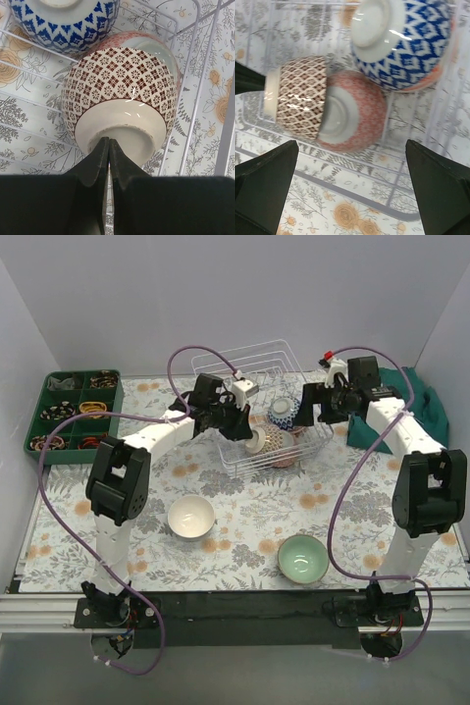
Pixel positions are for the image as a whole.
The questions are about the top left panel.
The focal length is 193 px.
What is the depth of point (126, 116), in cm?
13.3
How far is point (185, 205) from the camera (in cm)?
3.1
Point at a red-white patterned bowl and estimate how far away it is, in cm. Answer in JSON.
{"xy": [126, 39], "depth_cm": 18.4}
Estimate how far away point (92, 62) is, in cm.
15.1
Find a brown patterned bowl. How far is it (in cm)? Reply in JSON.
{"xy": [119, 83], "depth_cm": 13.8}
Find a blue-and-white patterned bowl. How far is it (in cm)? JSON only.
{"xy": [65, 24], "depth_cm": 16.7}
